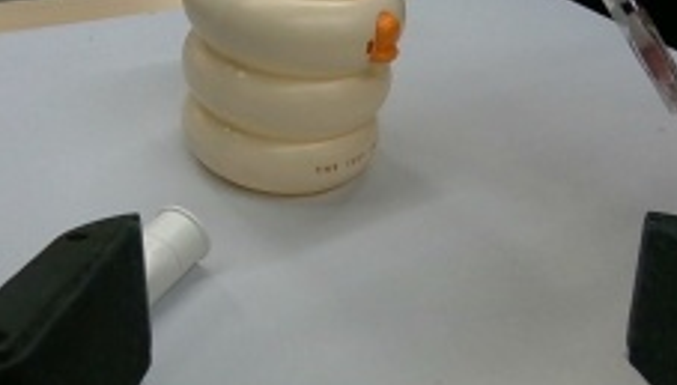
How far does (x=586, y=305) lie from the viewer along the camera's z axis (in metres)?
0.293

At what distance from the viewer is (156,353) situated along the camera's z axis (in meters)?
0.236

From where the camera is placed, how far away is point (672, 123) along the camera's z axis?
0.459 metres

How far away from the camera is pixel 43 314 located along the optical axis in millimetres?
71

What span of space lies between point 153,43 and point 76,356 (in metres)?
0.386

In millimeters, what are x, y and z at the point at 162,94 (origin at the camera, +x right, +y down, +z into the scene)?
(-104, -58, 383)

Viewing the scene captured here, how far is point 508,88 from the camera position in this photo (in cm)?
46.2

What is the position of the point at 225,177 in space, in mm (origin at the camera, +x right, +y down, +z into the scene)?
(-56, -7, 318)

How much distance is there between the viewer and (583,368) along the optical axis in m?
0.264

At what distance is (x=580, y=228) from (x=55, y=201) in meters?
0.261

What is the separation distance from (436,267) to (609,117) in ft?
0.738

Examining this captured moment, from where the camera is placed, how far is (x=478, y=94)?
1.474 ft

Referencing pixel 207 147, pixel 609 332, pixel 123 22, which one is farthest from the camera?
pixel 123 22

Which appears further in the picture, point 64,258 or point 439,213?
point 439,213

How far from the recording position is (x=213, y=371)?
0.768ft

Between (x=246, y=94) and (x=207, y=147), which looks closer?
(x=246, y=94)

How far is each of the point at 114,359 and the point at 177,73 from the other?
1.119ft

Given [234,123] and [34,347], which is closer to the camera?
[34,347]

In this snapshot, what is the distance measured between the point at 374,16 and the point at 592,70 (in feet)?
0.985

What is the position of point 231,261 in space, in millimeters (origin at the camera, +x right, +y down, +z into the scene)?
(-46, 30, 280)

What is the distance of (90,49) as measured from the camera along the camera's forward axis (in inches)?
16.25

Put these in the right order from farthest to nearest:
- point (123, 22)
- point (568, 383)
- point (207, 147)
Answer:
point (123, 22)
point (207, 147)
point (568, 383)

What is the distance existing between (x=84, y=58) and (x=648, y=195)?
35.0 centimetres
